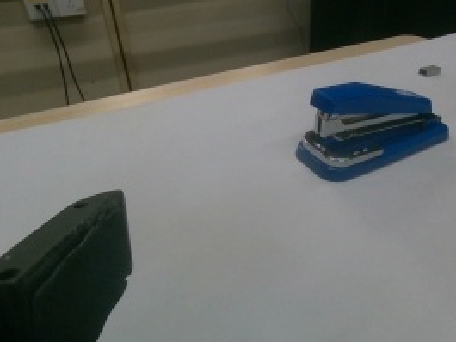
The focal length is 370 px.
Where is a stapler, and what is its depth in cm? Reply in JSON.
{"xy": [377, 124], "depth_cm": 29.4}
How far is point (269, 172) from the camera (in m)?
0.29
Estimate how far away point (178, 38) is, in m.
1.49
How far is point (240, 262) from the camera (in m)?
0.21
